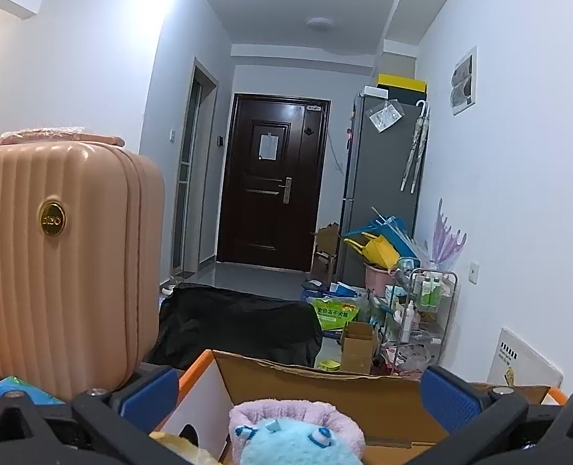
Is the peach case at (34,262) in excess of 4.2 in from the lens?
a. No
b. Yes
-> b
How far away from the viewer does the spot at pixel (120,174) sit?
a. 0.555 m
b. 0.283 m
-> b
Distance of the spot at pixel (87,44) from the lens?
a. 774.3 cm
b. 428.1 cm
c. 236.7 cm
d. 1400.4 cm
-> c
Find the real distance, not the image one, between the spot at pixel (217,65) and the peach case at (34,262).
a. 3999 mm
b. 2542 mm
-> a
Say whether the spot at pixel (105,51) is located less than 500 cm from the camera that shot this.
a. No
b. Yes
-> b
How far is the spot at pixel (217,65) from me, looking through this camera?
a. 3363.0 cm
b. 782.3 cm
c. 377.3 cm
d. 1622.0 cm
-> c
